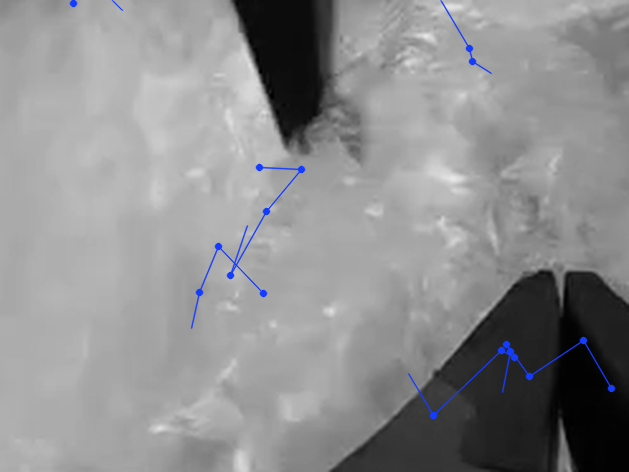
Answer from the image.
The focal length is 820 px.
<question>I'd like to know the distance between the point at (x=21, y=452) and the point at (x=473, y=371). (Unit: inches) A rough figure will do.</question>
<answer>Roughly 7 inches.</answer>
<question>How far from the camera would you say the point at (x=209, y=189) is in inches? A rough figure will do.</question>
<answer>Somewhere near 10 inches.</answer>
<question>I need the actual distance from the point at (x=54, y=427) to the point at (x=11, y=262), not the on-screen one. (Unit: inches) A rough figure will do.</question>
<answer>Around 2 inches.</answer>
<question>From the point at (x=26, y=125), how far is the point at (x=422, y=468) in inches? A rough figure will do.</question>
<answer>~10 inches</answer>
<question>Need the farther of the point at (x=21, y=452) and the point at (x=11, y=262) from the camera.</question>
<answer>That would be the point at (x=11, y=262).</answer>
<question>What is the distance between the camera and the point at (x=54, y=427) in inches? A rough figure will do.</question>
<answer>9 inches or so.</answer>
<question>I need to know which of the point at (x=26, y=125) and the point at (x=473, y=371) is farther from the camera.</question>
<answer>The point at (x=26, y=125) is further.</answer>
